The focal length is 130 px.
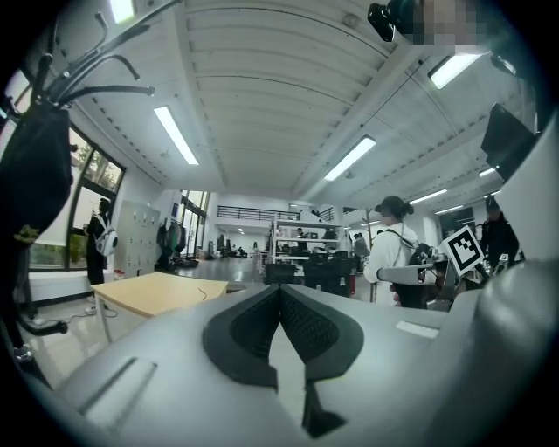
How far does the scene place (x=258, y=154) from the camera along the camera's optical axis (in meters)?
2.276

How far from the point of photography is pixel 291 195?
12.184 ft

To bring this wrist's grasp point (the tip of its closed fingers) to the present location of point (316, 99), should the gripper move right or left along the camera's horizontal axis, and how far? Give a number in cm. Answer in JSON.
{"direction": "right", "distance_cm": 45.8}

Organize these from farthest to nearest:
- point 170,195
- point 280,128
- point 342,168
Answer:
point 170,195 > point 342,168 > point 280,128

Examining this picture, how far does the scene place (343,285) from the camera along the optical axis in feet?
6.839

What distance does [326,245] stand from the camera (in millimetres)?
3373

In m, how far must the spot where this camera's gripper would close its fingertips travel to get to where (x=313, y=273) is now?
2.010

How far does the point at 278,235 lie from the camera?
3.045 meters

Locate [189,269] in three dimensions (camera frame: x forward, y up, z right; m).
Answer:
(3.507, -1.507, -2.686)

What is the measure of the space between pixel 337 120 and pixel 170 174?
152.07 inches

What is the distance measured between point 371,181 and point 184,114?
13.041 ft

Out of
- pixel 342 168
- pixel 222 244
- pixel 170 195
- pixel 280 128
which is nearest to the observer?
pixel 280 128

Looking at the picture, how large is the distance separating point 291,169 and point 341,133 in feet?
4.504

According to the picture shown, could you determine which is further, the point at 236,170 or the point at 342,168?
the point at 236,170

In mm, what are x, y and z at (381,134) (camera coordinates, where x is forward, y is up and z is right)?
(1494, 1313, 1589)

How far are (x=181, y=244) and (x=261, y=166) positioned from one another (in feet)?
11.025

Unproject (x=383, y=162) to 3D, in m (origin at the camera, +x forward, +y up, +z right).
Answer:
(2.112, 1.169, 2.151)

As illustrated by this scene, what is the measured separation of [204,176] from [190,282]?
2752 mm

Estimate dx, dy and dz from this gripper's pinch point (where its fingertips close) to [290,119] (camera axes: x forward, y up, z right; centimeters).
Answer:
(141.8, 143.1, 17.2)

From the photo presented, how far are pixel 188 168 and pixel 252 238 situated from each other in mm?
3705

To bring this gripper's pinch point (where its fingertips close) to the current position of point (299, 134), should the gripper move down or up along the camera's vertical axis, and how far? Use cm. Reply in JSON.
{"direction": "up", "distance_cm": 137.1}

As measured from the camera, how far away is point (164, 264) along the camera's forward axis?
2.904 m

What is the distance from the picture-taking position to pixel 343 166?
1.875 m

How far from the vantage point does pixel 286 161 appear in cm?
248.6

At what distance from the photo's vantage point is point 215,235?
5.083m

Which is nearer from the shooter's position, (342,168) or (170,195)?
(342,168)

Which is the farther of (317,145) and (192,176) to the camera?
(192,176)
